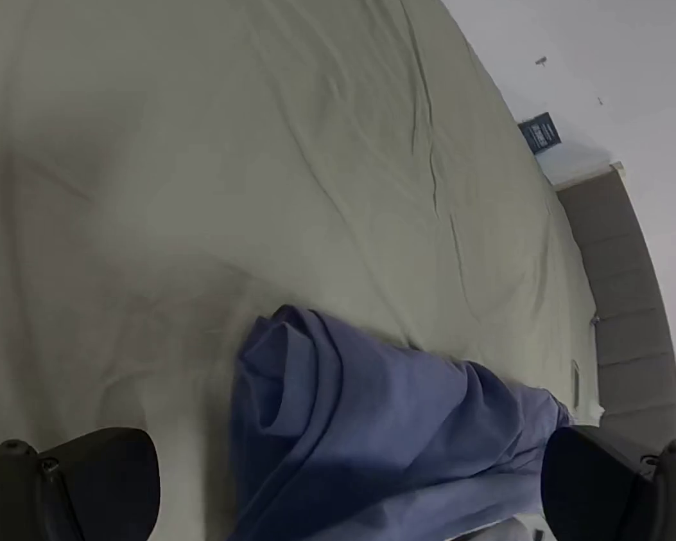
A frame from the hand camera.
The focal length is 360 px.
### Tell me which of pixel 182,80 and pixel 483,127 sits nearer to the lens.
pixel 182,80

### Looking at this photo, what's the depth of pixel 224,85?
17.3 cm

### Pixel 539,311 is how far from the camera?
57.1 cm

